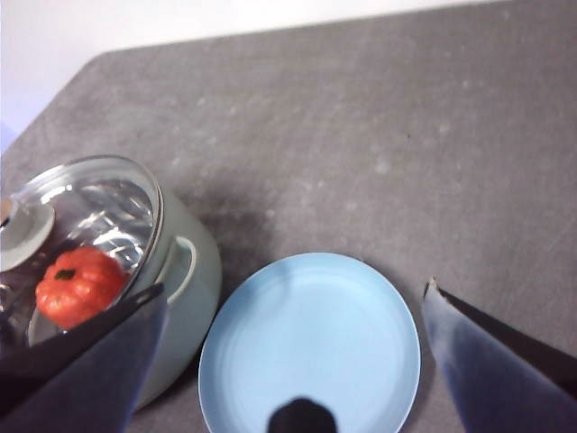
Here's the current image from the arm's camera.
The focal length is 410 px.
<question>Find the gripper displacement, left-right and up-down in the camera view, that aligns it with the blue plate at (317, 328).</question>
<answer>Right by 22mm, then down by 171mm.</answer>
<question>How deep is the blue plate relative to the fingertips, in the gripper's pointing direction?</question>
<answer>210mm.</answer>
